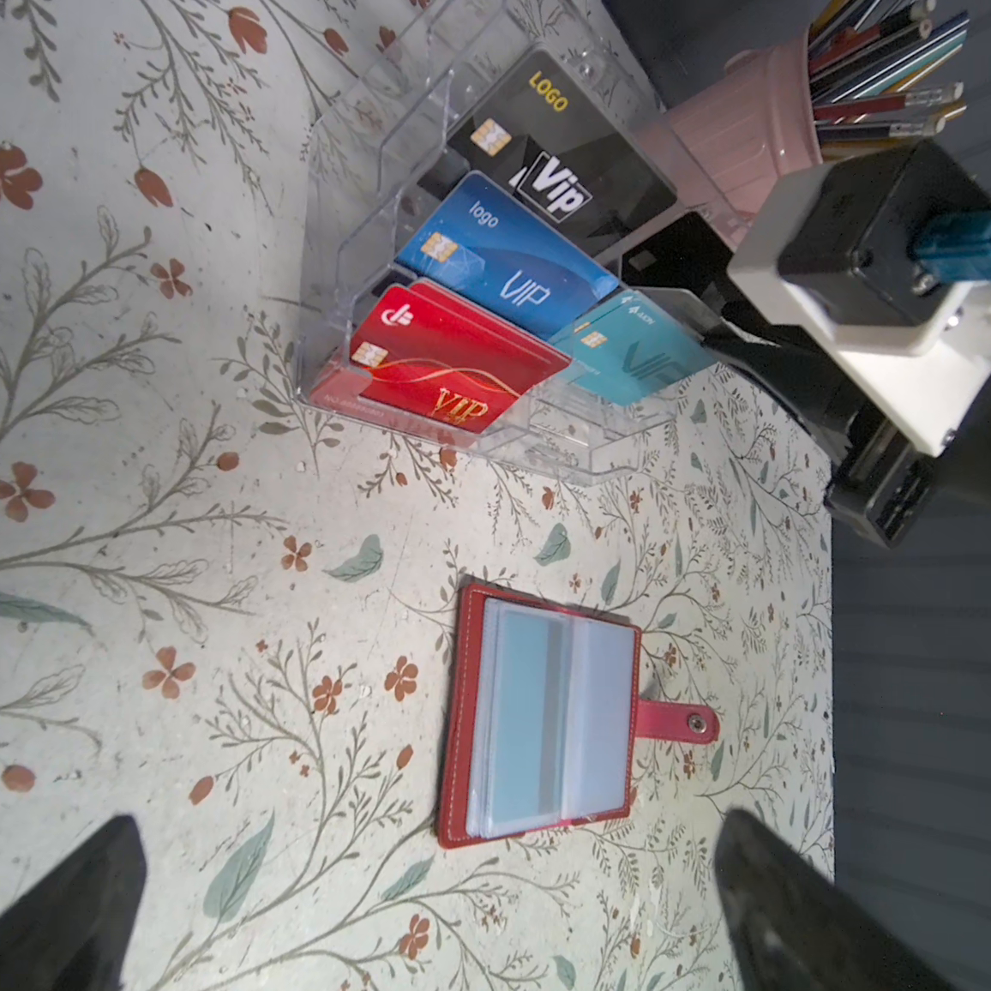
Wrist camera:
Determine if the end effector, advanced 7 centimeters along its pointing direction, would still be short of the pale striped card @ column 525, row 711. Yes.
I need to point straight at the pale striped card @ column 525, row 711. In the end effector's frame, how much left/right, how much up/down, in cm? right by 4.9; down by 11.2
